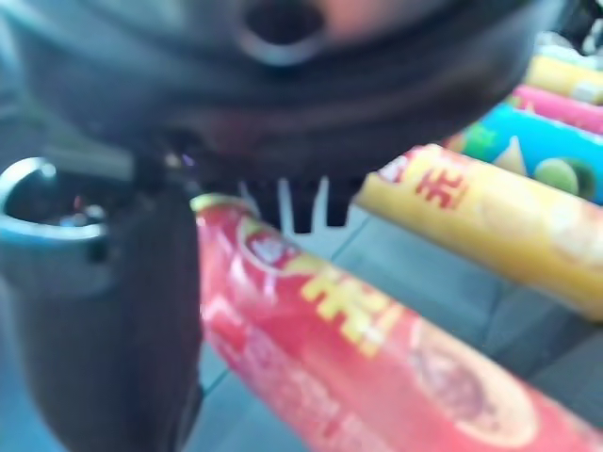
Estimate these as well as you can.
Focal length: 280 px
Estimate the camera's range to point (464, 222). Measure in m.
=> 0.134 metres
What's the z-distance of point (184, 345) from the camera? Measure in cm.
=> 7.6 centimetres
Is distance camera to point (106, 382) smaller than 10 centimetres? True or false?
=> true
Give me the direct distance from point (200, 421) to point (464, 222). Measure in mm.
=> 259 millimetres
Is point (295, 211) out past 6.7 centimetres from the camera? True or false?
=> true
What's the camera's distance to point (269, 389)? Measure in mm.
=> 85 millimetres
